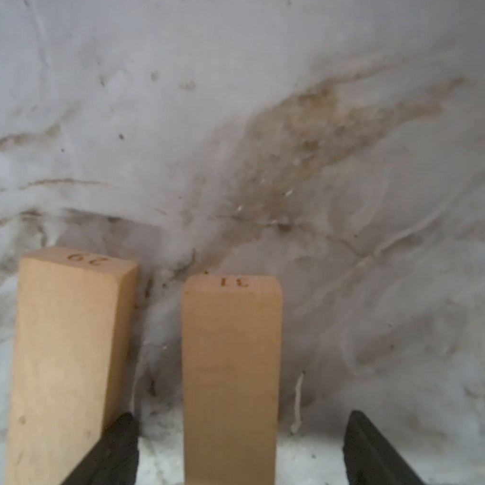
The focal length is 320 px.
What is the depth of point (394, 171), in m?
0.086
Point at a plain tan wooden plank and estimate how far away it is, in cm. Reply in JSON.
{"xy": [231, 307], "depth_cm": 7.7}
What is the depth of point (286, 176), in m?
0.087
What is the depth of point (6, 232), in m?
0.090
